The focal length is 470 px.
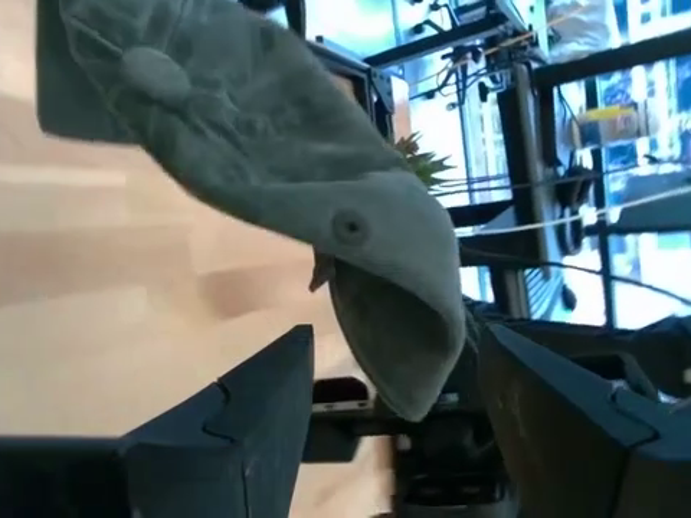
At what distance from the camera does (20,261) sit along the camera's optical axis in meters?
0.32

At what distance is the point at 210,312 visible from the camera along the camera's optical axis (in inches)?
17.85

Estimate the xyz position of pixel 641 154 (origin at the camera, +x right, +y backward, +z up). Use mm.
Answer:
(848, -1340, 300)

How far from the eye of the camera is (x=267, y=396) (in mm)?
68

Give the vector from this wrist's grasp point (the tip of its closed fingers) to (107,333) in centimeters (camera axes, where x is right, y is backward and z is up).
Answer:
(-19.9, -25.7, -3.9)

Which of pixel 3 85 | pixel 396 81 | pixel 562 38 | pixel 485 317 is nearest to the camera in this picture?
pixel 3 85

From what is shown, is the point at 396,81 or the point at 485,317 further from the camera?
the point at 396,81

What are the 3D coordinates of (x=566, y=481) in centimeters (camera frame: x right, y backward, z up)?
(3.1, -6.6, -3.2)

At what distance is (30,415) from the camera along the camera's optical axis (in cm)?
31.7

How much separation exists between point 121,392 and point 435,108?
311.0 cm

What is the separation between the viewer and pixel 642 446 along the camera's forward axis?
56 millimetres

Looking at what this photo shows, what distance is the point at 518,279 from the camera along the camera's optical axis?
1.09 metres

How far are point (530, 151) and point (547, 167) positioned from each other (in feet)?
0.27

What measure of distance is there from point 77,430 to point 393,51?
2344 millimetres

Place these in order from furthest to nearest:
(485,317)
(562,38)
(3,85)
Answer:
(562,38), (485,317), (3,85)

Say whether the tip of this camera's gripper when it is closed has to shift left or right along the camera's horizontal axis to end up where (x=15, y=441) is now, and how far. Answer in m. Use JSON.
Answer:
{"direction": "left", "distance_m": 0.033}

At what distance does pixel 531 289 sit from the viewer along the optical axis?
3.734ft

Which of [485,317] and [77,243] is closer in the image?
[77,243]

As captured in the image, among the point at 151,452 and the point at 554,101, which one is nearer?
the point at 151,452

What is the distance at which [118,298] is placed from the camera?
376mm

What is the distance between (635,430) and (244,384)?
0.06 metres

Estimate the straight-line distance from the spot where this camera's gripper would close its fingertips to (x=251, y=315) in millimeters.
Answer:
405

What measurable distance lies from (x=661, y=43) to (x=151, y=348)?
1031 mm

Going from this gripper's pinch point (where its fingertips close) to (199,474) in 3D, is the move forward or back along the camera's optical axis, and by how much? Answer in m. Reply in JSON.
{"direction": "back", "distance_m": 0.066}

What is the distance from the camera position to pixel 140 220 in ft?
1.30

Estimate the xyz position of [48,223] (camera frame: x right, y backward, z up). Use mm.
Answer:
(-217, -336, 26)
